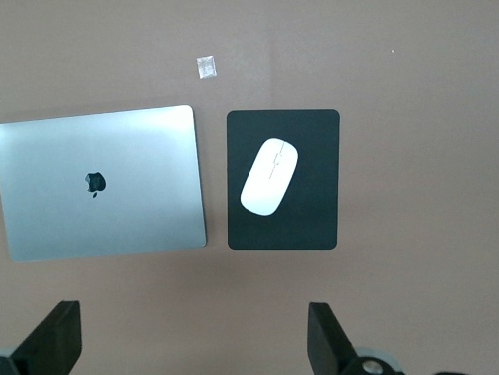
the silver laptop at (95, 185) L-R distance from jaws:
Left 17.3cm.
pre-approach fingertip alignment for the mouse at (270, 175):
Right 8.4cm and up 1.2cm.
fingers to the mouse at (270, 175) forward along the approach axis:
40.2cm.
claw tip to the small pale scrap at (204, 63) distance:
44.0cm.
